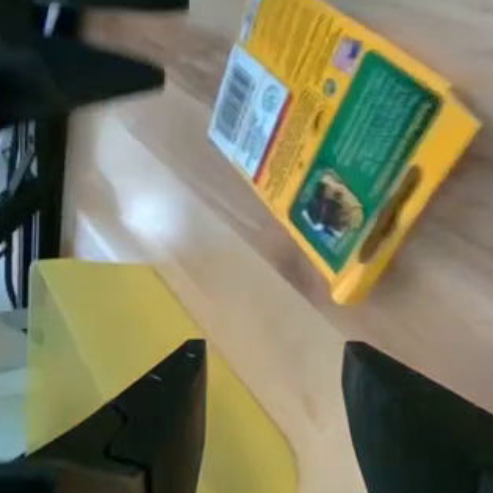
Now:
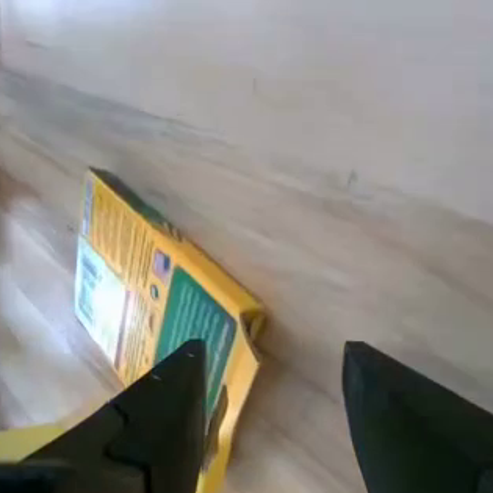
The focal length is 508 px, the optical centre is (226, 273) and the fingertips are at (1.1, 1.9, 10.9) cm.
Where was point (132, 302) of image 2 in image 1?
[294, 105]
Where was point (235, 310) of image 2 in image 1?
[442, 86]
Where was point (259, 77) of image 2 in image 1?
out of view
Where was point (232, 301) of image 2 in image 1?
[437, 78]
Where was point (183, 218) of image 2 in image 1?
[371, 8]
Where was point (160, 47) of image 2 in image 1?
out of view
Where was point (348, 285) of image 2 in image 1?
out of view
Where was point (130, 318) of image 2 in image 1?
[287, 123]
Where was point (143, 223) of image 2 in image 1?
[330, 11]
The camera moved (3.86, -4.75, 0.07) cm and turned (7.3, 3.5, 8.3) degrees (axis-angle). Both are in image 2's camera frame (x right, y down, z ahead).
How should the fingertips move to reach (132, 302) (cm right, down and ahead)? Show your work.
Match in image 1: (294, 105)
Lens distortion: small
Without the rotation = (294, 105) rotated by (-7.3, -3.5, -8.3) degrees = (242, 169)
Disparity in y = 169 − 302 = -133 px
Pixels from centre = 169 − 273 = -104 px
Depth = (focal length × move down − pixels from centre × move ahead) ÷ disparity = (508 × (-4.75) − (-104) × 0.07) ÷ (-133) = (-2413 − (-7.28)) ÷ (-133) = -2405.72 ÷ (-133) = 18.1 cm
Right of the camera = (x − centre x) × depth ÷ focal length = (132 − 226) × 18.1 ÷ 508 = -3.3 cm
Down from the camera = (y − centre y) × depth ÷ focal length = (302 − 273) × 18.1 ÷ 508 = 1.0 cm
From the fingertips = (right, down, depth) − fingertips = (-3.3, 1.0, 18.1) − (1.1, 1.9, 10.9) = (-4.4, -0.9, 7.2) cm
Would closing now pinch that exact spot? no
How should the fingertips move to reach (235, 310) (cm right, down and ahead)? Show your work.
Match in image 1: (442, 86)
Lens distortion: small
Without the rotation = (442, 86) rotated by (-7.3, -3.5, -8.3) degrees = (376, 135)
Disparity in y = 135 − 310 = -175 px
Pixels from centre = 135 − 273 = -138 px
Depth = (focal length × move down − pixels from centre × move ahead) ÷ disparity = (508 × (-4.75) − (-138) × 0.07) ÷ (-175) = (-2413 − (-9.66)) ÷ (-175) = -2403.34 ÷ (-175) = 13.7 cm
Right of the camera = (x − centre x) × depth ÷ focal length = (235 − 226) × 13.7 ÷ 508 = 0.2 cm
Down from the camera = (y − centre y) × depth ÷ focal length = (310 − 273) × 13.7 ÷ 508 = 1.0 cm
From the fingertips = (right, down, depth) − fingertips = (0.2, 1.0, 13.7) − (1.1, 1.9, 10.9) = (-0.9, -0.9, 2.8) cm
Would closing now pinch that exact spot? no
